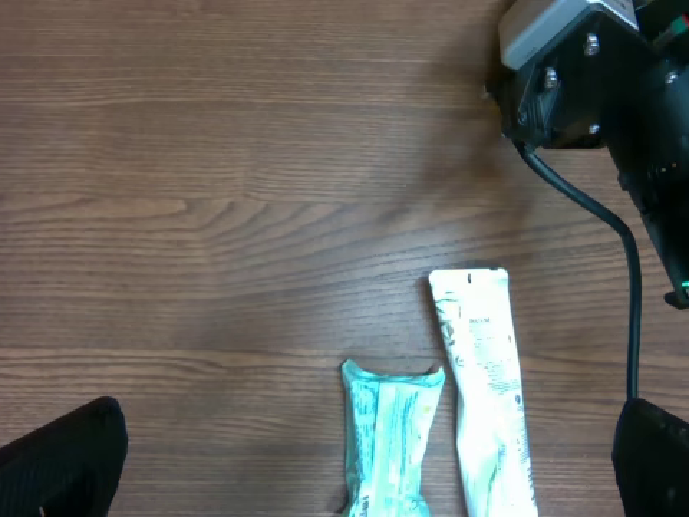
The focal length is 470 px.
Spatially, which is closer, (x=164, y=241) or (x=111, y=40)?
(x=164, y=241)

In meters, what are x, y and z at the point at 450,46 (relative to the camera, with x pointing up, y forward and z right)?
(0.192, 0.419, 0.096)

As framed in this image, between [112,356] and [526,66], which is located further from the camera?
[112,356]

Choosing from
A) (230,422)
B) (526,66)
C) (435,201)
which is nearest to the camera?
(526,66)

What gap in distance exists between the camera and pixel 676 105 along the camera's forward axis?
0.204 meters

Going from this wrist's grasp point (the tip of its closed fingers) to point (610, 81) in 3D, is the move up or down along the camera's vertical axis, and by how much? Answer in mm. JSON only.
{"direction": "up", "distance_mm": 116}

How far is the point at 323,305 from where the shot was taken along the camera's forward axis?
37.9 centimetres

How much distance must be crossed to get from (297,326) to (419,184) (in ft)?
0.515

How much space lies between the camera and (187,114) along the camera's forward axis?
40.3 cm

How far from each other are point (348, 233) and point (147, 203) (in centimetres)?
16.7

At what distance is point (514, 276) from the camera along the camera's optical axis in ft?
1.267

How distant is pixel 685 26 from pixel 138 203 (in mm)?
375

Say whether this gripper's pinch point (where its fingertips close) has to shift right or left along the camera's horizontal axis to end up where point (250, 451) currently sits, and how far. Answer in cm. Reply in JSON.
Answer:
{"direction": "left", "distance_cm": 7.5}

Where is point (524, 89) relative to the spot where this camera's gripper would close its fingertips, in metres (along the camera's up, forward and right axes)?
(0.112, 0.117, 0.080)

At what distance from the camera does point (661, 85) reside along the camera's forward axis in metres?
0.205

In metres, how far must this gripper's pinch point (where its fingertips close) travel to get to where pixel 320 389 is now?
0.282

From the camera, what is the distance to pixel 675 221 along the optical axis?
0.691ft

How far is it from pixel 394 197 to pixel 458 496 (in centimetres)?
24.3

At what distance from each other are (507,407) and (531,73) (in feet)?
0.760

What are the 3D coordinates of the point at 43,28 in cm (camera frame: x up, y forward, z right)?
(20.0, 41.3, -26.1)

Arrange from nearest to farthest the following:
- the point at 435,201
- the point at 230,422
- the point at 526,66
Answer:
the point at 526,66, the point at 230,422, the point at 435,201

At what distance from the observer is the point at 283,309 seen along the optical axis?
377 millimetres

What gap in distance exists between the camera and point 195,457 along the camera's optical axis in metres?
0.358

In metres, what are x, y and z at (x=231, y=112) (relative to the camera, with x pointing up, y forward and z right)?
(0.125, 0.404, -0.096)

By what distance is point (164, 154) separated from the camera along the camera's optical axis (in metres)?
0.397

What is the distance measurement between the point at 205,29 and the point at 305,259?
225mm

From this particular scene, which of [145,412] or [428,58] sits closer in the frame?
[145,412]
